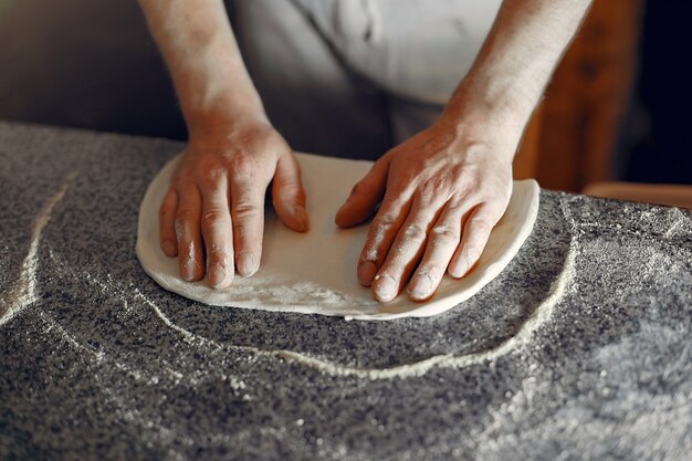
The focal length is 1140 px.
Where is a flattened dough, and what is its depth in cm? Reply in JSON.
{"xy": [326, 253], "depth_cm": 92.7}
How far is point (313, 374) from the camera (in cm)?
82.1
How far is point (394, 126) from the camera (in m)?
1.247
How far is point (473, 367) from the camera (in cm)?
81.4
